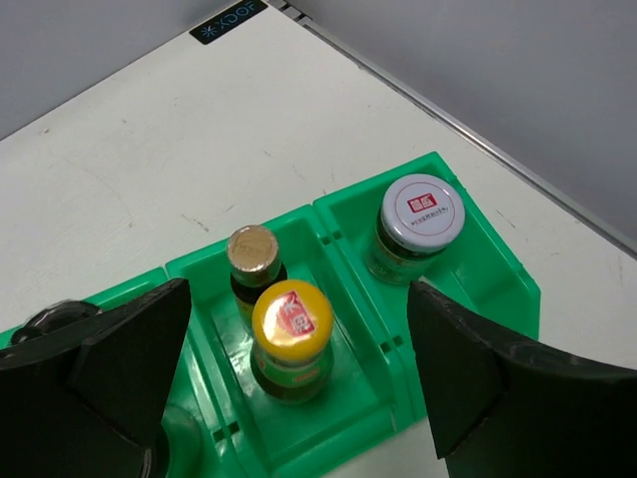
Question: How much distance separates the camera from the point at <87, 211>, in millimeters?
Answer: The camera is 381 millimeters from the point at <87, 211>.

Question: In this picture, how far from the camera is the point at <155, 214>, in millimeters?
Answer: Its depth is about 385 millimeters.

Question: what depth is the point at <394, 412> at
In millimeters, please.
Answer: Somewhere near 279 millimeters.

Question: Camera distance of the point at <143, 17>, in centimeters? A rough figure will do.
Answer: That's 45 centimeters.

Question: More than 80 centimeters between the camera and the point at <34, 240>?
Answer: no

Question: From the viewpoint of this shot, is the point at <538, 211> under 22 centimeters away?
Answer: no

